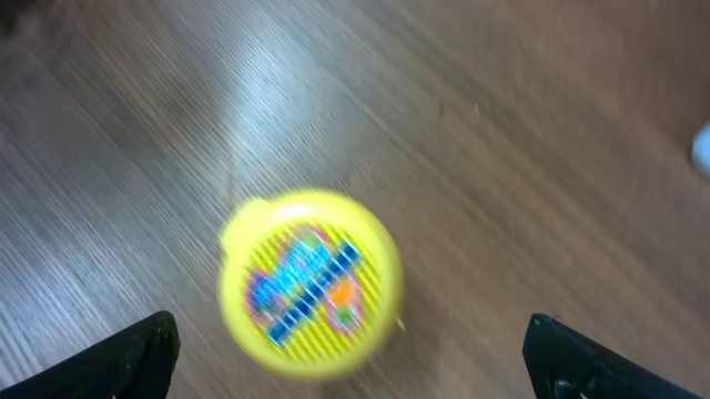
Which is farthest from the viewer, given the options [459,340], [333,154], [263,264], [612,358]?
[333,154]

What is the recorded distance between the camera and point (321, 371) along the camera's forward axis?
98 mm

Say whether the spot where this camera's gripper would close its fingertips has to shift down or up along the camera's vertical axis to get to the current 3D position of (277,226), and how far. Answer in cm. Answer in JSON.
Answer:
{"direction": "up", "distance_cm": 2.7}

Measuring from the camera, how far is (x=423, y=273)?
192mm

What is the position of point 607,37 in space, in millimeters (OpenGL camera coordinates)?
(156, 99, -218)

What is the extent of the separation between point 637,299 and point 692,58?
0.150m

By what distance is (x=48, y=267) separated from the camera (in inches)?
7.79

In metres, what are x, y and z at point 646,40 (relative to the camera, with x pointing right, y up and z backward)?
(0.179, 0.096, -0.217)

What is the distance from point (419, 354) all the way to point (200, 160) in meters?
0.161

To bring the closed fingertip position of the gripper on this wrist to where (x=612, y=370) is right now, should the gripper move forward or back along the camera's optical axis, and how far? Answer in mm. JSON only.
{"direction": "back", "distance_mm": 30}

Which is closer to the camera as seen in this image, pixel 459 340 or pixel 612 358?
pixel 612 358

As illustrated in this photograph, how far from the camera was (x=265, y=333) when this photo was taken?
0.319 ft

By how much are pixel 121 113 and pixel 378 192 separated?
0.161 metres

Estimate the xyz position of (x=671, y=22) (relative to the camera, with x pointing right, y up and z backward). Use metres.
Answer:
(0.196, 0.107, -0.219)

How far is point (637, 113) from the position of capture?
0.681 ft

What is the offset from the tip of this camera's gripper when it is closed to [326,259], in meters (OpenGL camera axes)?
(-0.007, 0.018, -0.005)

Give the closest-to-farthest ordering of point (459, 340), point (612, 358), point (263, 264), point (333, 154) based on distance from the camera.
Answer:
point (612, 358)
point (263, 264)
point (459, 340)
point (333, 154)

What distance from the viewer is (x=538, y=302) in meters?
0.188

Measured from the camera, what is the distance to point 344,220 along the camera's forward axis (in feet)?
0.338

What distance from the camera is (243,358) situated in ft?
0.610

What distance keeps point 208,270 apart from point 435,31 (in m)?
0.194

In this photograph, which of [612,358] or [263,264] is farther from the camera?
[263,264]

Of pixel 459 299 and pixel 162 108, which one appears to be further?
pixel 162 108

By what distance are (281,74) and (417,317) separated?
16.0cm

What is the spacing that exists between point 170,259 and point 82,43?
0.497ft

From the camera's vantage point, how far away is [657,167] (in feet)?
0.659

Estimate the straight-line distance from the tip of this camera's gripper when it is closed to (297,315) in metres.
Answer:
0.015
